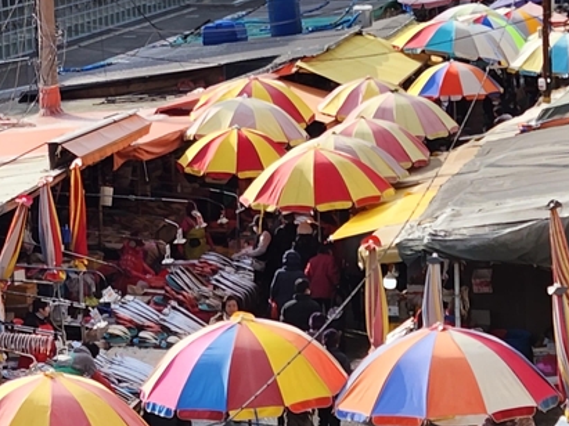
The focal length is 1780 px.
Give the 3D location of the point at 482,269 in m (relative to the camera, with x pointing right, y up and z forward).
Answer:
(1.91, -0.54, 17.42)

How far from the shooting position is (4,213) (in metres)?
17.2

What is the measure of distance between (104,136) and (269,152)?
9.28 feet

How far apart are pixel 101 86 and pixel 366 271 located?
14.2m

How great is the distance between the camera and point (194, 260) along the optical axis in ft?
71.5

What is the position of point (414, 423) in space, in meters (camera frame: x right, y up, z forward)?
(0.86, -1.40, 12.04)

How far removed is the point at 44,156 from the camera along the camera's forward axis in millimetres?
19416

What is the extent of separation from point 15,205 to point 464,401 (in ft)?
21.2

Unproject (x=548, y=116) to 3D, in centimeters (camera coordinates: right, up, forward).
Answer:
(337, 124, 2299)

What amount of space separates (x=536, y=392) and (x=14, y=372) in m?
5.42

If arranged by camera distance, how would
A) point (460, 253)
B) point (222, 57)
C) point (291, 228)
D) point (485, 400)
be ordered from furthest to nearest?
1. point (222, 57)
2. point (291, 228)
3. point (460, 253)
4. point (485, 400)

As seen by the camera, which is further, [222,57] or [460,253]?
[222,57]

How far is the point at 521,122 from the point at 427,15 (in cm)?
1900

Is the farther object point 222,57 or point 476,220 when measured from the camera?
point 222,57

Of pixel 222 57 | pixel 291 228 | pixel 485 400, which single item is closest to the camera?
pixel 485 400

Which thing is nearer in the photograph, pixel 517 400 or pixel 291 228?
pixel 517 400

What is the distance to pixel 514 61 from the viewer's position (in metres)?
32.3

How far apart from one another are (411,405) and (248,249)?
1077 cm

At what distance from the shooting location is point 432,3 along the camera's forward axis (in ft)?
143

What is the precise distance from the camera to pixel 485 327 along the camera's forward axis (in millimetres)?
17426

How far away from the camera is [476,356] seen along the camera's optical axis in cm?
1203

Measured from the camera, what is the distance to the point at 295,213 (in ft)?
68.5

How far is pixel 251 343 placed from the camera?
12461mm
